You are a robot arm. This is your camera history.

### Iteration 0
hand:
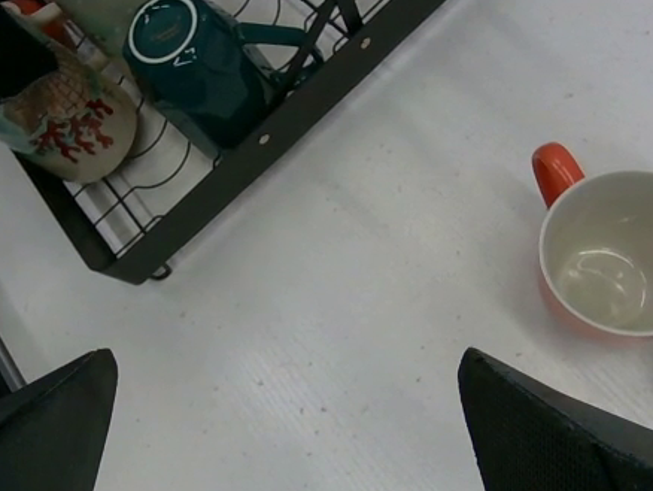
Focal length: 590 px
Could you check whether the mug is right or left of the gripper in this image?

Right


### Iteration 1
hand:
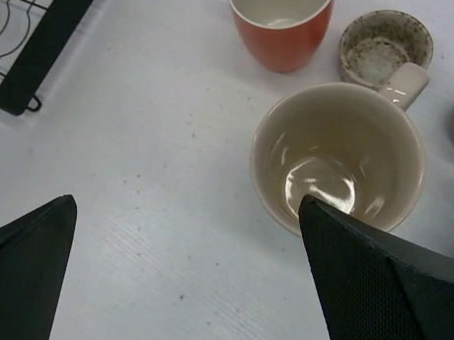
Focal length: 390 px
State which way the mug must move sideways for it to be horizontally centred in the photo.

Left

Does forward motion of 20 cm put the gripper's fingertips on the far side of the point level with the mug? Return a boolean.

True

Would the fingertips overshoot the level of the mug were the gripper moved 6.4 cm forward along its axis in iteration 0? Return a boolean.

False

